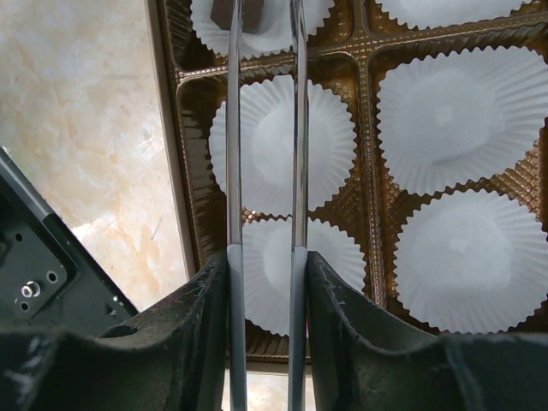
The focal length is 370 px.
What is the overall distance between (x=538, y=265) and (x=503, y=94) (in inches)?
3.47

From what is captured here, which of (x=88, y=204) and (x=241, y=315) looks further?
(x=88, y=204)

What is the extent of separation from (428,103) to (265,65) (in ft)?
0.278

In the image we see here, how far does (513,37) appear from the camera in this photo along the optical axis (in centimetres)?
16.0

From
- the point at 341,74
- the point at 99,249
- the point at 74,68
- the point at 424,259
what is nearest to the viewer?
the point at 341,74

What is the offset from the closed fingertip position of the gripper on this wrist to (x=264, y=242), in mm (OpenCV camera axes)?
(-4, 0, 70)

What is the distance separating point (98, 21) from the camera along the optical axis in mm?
250

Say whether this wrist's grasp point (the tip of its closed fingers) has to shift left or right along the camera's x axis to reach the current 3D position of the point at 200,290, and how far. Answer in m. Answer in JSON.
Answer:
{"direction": "left", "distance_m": 0.018}

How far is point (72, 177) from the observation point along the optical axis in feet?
0.905

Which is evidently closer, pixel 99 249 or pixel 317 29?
pixel 317 29

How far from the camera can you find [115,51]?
25.1 centimetres

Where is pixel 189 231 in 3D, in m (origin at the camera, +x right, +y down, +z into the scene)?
(-0.045, 0.014, 0.201)

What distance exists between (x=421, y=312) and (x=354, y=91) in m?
0.126

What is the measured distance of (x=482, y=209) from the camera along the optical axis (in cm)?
18.8

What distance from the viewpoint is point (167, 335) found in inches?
2.73

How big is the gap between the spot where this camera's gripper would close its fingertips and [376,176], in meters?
0.078

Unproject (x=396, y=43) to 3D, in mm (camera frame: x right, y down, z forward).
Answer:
(55, -73, 164)

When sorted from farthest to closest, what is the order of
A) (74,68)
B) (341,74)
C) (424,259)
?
1. (74,68)
2. (424,259)
3. (341,74)

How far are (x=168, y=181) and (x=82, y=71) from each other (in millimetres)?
98

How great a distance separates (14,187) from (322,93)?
0.817ft

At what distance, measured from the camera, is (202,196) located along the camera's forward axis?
0.210 meters

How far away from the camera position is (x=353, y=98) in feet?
0.618

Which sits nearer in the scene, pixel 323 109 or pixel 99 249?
pixel 323 109

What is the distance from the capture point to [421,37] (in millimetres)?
163

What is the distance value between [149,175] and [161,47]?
3.85 inches

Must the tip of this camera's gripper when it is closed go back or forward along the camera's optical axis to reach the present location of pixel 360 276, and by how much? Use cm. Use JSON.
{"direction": "forward", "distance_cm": 5.7}

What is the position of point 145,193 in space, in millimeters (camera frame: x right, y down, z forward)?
(-91, -8, 263)
